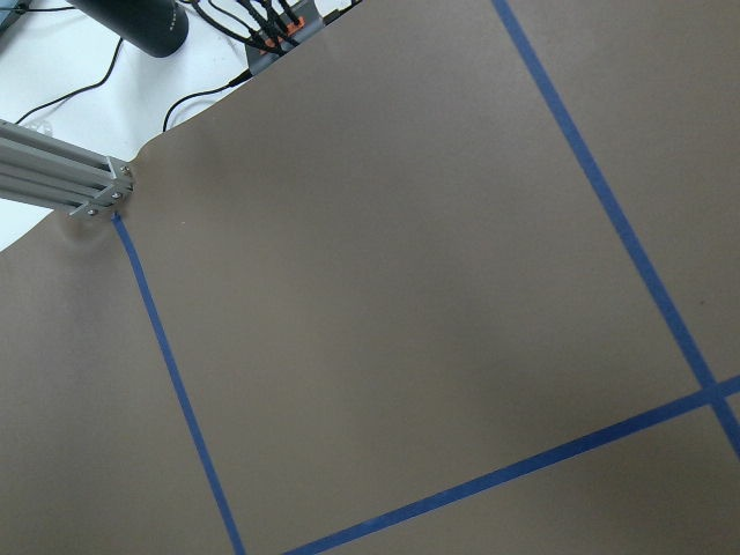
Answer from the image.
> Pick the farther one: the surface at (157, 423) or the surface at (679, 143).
surface at (157, 423)
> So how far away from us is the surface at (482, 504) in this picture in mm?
403
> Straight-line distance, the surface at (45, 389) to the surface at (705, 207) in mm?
621
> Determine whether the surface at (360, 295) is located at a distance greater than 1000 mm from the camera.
No.
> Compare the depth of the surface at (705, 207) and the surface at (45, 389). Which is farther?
surface at (45, 389)
